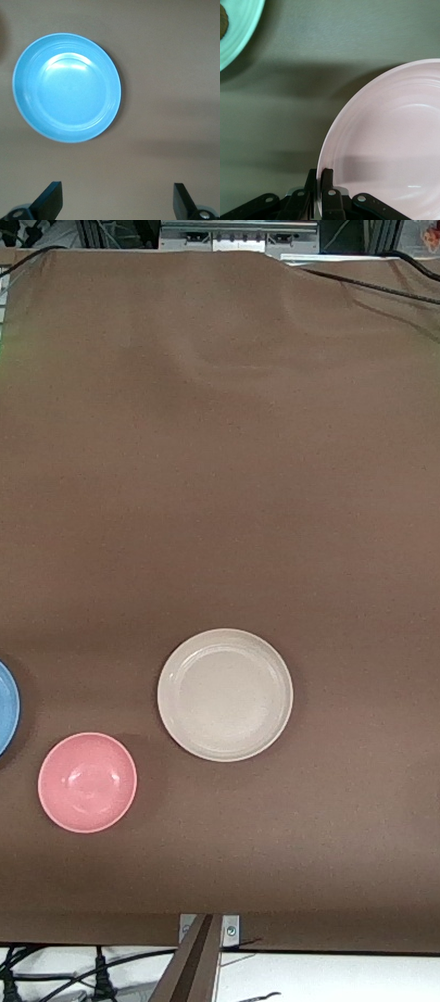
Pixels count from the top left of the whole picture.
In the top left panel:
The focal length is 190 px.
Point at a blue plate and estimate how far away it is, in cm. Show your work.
Position in the image: (67, 87)
Endpoints: (12, 87), (121, 87)
Size in the image = 121 − 12 = 109 px
Real size ≈ 19.8 cm
Distance from the camera = focal length × real size / size in the image = 190 × 19.8 / 109 = 34.5 cm
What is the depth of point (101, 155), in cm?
40.0
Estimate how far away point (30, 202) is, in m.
0.430
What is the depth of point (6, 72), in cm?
36.4
